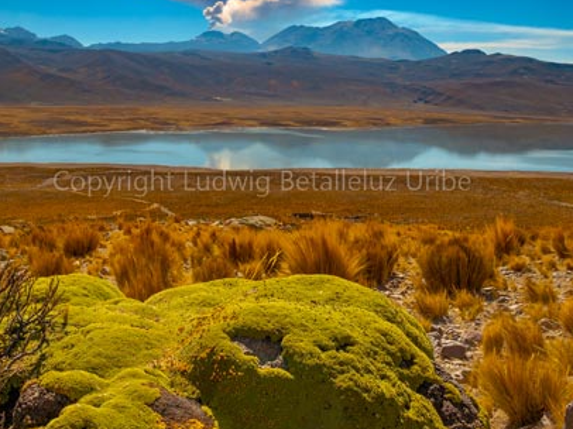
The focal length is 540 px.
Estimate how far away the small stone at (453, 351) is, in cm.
484.0
